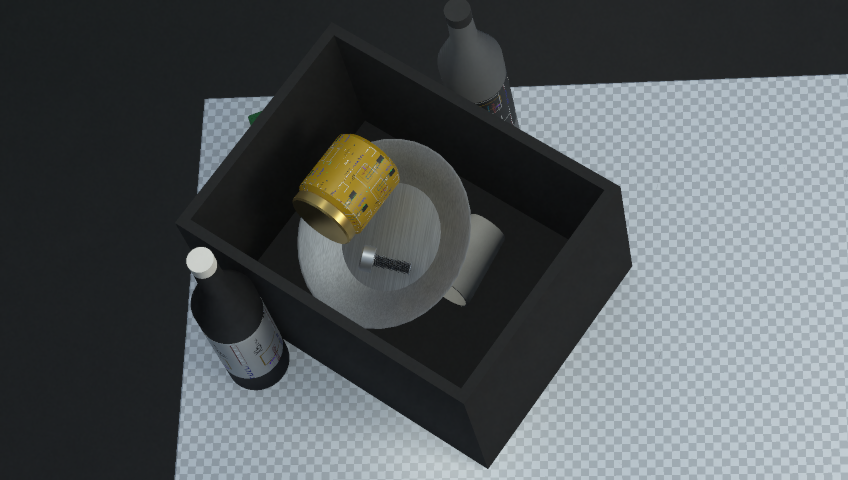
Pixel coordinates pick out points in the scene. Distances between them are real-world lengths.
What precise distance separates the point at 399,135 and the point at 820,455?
642 millimetres

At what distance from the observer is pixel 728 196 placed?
2.711 metres

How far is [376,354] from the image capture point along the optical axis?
97.51 inches

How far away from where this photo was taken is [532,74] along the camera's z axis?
11.886ft

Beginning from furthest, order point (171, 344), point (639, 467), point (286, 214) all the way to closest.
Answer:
point (171, 344) → point (286, 214) → point (639, 467)

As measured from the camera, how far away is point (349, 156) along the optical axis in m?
2.571

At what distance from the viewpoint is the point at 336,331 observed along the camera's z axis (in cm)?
250.5

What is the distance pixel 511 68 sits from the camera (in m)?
3.633

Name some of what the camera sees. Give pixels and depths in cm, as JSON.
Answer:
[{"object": "bottle", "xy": [236, 323], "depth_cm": 252.2}, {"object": "plate", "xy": [398, 232], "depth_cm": 263.2}]

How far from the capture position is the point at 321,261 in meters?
2.657

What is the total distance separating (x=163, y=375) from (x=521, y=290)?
3.174 feet

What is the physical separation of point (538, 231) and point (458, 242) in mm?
173

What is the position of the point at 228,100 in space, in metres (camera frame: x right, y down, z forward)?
(-0.246, -0.175, 2.862)

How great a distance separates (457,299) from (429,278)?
10.7 centimetres

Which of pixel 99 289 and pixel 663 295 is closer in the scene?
pixel 663 295

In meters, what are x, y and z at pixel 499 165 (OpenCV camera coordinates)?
(0.088, -0.087, 2.644)

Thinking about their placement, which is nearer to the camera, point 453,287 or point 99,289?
point 453,287

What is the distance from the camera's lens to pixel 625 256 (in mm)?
2647
